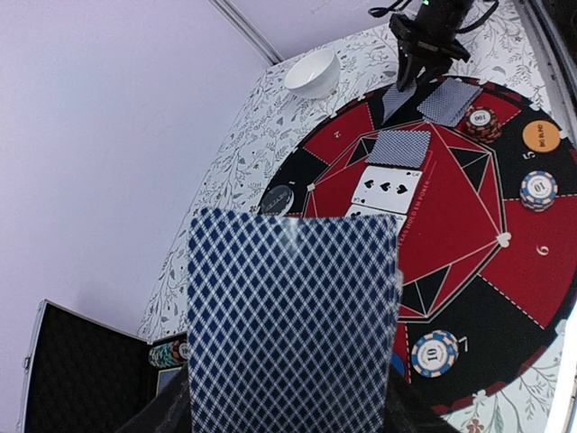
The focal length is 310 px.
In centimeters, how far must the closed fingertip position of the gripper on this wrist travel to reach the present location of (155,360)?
44.9

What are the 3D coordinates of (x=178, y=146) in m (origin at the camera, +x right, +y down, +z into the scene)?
(-0.251, -0.154, 0.680)

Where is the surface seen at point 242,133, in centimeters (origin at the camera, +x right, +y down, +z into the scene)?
(-10.7, -19.2, 72.2)

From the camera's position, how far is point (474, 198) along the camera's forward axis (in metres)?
0.30

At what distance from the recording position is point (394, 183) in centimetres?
37.2

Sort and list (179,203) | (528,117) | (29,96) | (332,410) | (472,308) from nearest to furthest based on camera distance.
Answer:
1. (332,410)
2. (472,308)
3. (528,117)
4. (29,96)
5. (179,203)

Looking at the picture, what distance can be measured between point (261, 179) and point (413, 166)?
0.945ft

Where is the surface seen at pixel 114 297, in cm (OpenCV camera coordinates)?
(-36.1, 17.7, 55.9)

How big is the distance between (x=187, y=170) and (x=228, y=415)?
68.4cm

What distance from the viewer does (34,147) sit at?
44.1cm

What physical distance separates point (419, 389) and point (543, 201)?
0.715 feet

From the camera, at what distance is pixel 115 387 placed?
38.3 cm

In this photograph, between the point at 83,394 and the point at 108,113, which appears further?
the point at 108,113

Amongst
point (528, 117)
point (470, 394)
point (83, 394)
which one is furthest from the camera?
point (83, 394)

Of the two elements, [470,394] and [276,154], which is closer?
[470,394]

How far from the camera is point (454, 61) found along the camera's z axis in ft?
1.35

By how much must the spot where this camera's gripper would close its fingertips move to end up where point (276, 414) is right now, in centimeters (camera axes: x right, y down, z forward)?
(-0.3, -0.1, -2.7)

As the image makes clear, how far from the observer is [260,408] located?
0.220 feet

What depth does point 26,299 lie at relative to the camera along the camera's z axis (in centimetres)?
42.2

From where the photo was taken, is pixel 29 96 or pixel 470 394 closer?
pixel 470 394

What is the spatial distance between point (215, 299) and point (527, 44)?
0.55 metres

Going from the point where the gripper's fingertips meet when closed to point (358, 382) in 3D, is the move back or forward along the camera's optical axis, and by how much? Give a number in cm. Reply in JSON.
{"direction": "back", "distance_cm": 2.8}

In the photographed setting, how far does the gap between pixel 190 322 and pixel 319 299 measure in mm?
33

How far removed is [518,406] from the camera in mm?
173

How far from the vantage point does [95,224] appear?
537 mm

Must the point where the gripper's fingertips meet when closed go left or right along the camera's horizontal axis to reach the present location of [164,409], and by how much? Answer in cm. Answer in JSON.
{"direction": "left", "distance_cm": 2.9}

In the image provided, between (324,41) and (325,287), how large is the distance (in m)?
0.86
